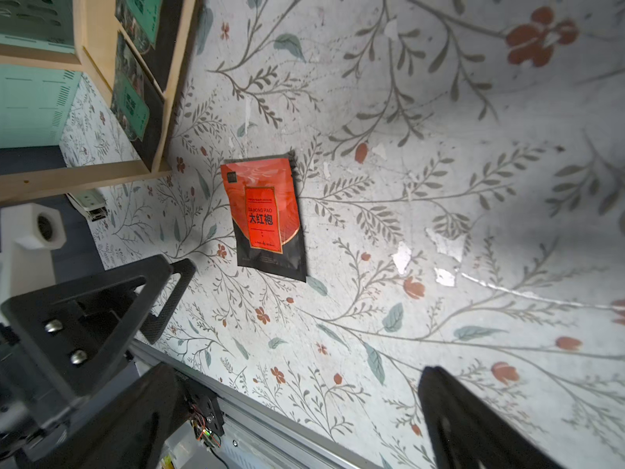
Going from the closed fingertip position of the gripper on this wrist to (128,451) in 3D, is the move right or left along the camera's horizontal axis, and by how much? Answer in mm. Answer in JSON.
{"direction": "left", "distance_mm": 48}

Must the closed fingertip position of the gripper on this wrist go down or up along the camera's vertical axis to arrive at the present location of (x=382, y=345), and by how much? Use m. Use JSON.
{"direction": "down", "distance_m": 0.022}

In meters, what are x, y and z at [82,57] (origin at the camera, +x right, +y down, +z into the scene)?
(-0.264, -0.189, 0.283)

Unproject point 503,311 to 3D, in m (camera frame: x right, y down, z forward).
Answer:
(0.095, 0.036, 0.137)

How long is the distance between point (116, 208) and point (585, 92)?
1.747ft

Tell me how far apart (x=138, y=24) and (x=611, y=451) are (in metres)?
0.378

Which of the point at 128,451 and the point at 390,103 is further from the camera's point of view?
the point at 390,103

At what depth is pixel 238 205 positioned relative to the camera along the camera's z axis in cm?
22.6

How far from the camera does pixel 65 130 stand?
47.2 cm

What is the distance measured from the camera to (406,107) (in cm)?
13.5

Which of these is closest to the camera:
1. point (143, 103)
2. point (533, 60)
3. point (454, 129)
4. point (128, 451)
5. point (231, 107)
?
point (128, 451)

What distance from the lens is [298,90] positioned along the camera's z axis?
0.167 metres

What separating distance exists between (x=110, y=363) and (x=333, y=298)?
0.146 m

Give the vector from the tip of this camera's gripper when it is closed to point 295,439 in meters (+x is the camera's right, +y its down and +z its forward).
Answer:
(-0.015, 0.159, 0.194)

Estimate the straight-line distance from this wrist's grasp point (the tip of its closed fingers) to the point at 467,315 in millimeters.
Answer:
102

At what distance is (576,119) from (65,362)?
10.48 inches

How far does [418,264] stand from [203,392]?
389 mm

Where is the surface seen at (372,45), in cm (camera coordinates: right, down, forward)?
(3.0, -9.1, 13.6)

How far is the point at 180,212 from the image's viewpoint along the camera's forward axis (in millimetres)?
298

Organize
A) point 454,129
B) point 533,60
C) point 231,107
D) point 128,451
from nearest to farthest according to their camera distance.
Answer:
point 128,451 < point 533,60 < point 454,129 < point 231,107

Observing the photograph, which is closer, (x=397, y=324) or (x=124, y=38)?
(x=397, y=324)

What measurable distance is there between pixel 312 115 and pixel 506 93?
0.324ft

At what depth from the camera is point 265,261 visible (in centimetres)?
22.8

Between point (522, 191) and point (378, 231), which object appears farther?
point (378, 231)

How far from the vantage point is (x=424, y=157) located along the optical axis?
13.7 cm

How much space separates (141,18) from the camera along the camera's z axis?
0.192 metres

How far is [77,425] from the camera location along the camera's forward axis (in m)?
0.560
